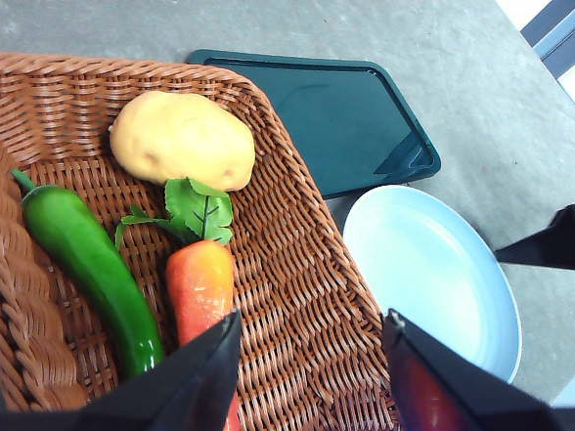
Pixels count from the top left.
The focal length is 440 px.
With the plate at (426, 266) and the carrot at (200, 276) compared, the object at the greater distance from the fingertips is the plate.
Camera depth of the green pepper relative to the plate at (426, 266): closer.
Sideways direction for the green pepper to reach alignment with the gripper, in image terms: right.
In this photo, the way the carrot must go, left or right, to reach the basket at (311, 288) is right.
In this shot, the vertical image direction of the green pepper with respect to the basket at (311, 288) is up.
